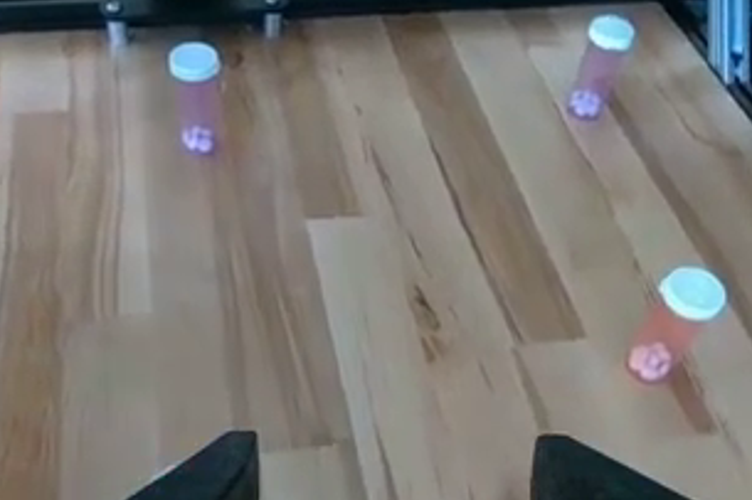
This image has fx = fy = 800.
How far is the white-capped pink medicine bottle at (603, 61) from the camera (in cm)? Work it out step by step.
Physical size ≈ 6.6 cm
Edges: (588, 118), (615, 16)
Size in pixels = √((615 - 588)² + (118 - 16)²) = 106 px
Distance from the camera = focal length · physical size / size in pixels = 800 · 6.6 / 106 = 49.8 cm
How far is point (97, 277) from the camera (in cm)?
42.0
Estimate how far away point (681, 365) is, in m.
0.410
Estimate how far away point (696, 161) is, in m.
0.509
